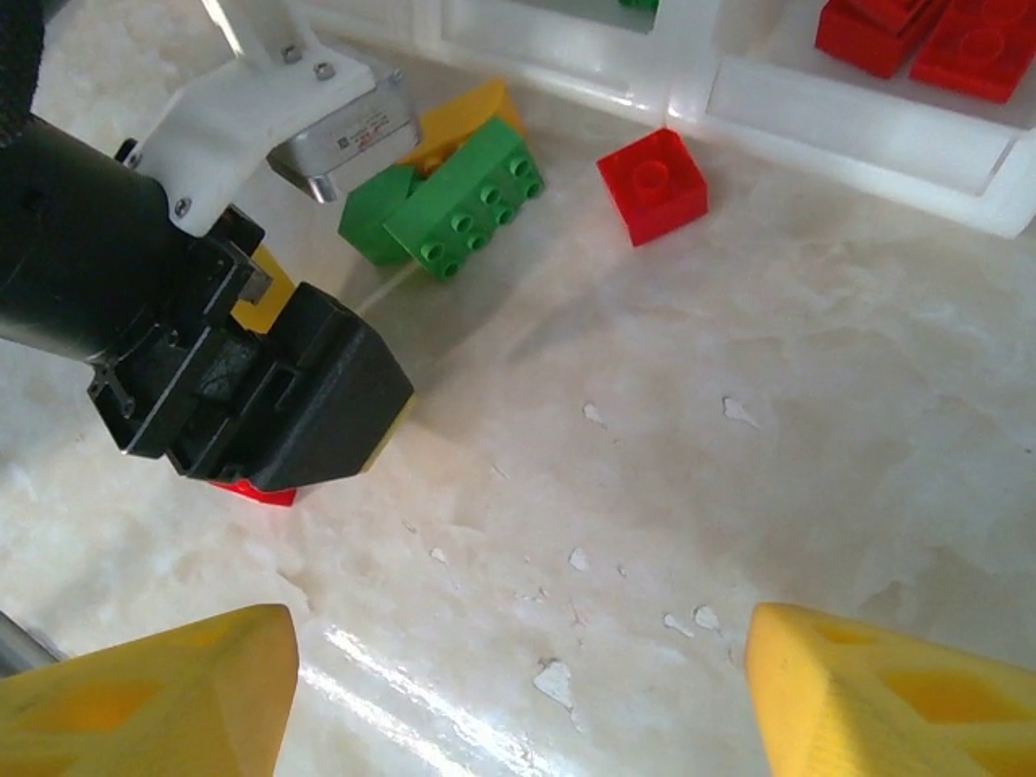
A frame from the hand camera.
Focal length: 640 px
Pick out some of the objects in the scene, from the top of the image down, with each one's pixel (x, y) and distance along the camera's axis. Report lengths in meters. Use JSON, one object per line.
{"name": "red toy block", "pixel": [844, 33], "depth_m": 0.231}
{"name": "red toy block", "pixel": [981, 49], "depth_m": 0.210}
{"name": "white plastic bin", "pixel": [750, 73], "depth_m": 0.212}
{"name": "yellow toy block", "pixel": [447, 127], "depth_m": 0.262}
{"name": "red toy block", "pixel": [654, 183], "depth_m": 0.237}
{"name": "green toy block", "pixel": [458, 209], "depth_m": 0.253}
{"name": "green toy block", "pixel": [366, 211], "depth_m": 0.262}

